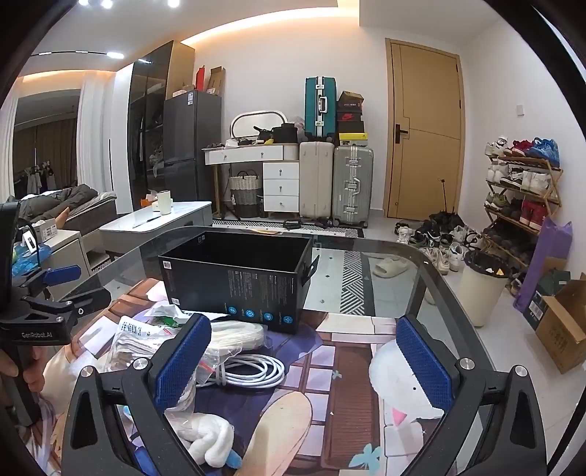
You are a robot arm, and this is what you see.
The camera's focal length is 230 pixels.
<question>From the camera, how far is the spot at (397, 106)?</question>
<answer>Judging by eye, the spot at (397, 106) is 6.0 ft from the camera.</answer>
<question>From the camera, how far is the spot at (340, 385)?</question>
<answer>Judging by eye, the spot at (340, 385) is 0.6 ft from the camera.</answer>
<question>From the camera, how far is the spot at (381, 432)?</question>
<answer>Judging by eye, the spot at (381, 432) is 0.4 ft from the camera.</answer>
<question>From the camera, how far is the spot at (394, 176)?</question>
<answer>Judging by eye, the spot at (394, 176) is 7.1 ft from the camera.</answer>
